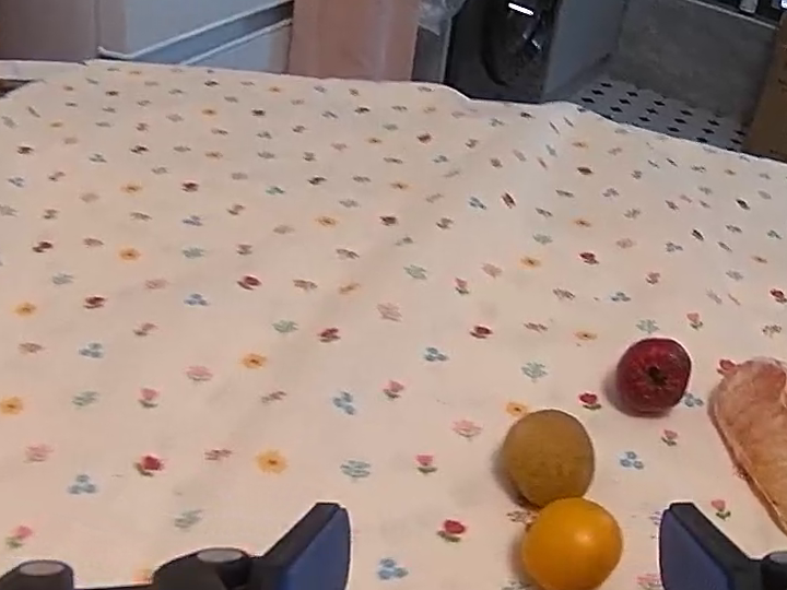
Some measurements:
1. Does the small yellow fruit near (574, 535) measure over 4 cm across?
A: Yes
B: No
B
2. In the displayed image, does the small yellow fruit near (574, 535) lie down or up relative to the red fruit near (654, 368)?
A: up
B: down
B
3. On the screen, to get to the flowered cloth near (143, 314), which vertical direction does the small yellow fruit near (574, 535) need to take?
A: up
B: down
A
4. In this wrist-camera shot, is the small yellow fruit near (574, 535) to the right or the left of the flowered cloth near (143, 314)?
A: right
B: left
A
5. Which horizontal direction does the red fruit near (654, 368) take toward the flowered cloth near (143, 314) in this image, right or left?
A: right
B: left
B
